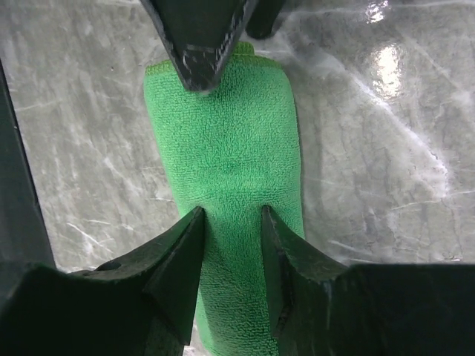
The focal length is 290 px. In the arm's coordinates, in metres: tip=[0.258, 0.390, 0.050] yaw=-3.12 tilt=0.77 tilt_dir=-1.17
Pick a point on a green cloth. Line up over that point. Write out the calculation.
Green cloth: at (228, 141)
Where the gripper would land: (233, 212)
Offset right in the picture ≈ 0.004 m
Offset up in the picture ≈ 0.037 m
Picture right, in the arm's axes = (cos(yaw), sin(yaw)) = (cos(-3.12), sin(-3.12)) = (-1.000, -0.022)
Picture up, in the arm's axes = (-sin(yaw), cos(yaw)) = (0.022, -1.000)
Move = offset right × picture right + offset up × picture up = 0.004 × (-1.000, -0.022) + 0.037 × (0.022, -1.000) = (-0.003, -0.037) m
New position = tip + move = (0.258, 0.390) + (-0.003, -0.037) = (0.255, 0.353) m
Length of the move = √((-0.003)² + (-0.037)²) = 0.037 m
Already lined up (within 0.02 m)? 0.037 ≥ 0.02, so no
